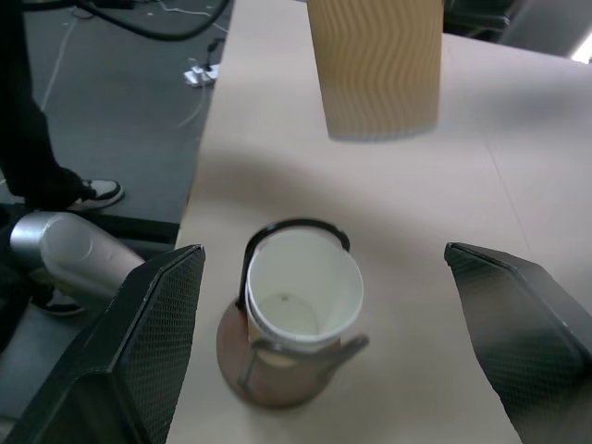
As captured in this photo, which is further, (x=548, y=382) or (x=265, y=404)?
(x=265, y=404)

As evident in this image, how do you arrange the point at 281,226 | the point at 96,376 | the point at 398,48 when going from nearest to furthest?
the point at 96,376
the point at 398,48
the point at 281,226

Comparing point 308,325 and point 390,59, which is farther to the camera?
point 308,325

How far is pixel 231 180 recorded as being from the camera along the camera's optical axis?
15.29 inches

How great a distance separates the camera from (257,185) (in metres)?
0.389

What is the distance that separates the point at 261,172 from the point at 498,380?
34.3cm

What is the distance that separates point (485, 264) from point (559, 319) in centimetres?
2.2

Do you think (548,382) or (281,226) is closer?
(548,382)

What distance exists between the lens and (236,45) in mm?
523

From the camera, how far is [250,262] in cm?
23.0

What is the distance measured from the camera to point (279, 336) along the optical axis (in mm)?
202

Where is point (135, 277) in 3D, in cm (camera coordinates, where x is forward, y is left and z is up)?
(7.5, 3.2, -1.1)

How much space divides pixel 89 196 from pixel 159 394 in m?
1.351

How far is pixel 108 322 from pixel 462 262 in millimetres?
83

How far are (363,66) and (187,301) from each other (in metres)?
0.136

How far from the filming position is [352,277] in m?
0.221

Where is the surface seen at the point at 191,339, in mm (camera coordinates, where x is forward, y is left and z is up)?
(89, 25, -29)

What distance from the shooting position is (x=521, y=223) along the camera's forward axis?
0.430 metres

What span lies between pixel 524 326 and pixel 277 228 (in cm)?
15.6

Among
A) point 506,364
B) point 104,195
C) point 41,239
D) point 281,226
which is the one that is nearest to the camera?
point 506,364

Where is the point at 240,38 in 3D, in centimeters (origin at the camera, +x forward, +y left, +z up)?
(53.3, 7.6, 27.1)

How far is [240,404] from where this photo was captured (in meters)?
0.269

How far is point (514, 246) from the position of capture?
0.407 meters
